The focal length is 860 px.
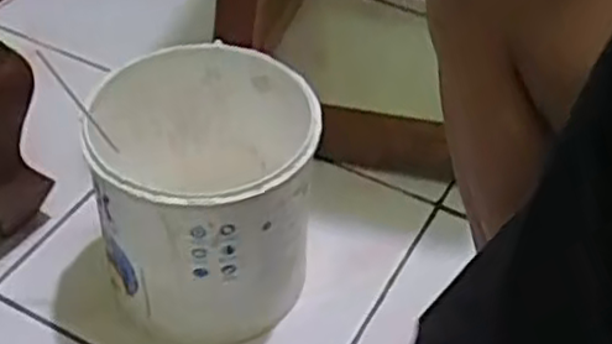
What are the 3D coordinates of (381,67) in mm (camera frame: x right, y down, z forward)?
(90, -124, 1016)

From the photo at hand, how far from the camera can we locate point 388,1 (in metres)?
1.108

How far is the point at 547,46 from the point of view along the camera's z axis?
41.0 cm

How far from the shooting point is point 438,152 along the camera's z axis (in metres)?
0.945

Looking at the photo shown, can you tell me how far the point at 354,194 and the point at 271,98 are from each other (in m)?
0.194

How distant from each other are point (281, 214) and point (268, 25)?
328 mm

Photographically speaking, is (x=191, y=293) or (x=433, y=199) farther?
(x=433, y=199)

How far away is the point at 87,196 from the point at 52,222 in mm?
41

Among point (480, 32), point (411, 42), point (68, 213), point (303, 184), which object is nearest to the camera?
point (480, 32)

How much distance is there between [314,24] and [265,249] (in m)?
0.418

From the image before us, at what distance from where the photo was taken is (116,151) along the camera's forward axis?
2.243 feet

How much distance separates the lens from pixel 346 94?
3.196 ft

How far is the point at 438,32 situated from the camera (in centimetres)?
44.4

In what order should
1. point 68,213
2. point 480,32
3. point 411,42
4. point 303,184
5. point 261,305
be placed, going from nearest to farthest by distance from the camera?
point 480,32, point 303,184, point 261,305, point 68,213, point 411,42

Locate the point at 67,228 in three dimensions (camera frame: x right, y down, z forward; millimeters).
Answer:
(-225, 53, 812)

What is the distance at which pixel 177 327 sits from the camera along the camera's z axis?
0.690 metres

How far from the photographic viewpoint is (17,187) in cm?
77.1

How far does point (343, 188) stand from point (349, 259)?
104 mm

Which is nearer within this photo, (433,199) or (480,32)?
(480,32)

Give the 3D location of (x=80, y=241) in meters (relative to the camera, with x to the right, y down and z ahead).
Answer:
(-0.214, 0.066, 0.818)

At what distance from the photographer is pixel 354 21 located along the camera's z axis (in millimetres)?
1045

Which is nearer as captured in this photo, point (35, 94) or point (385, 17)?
point (35, 94)

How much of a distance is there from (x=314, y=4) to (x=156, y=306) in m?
0.499
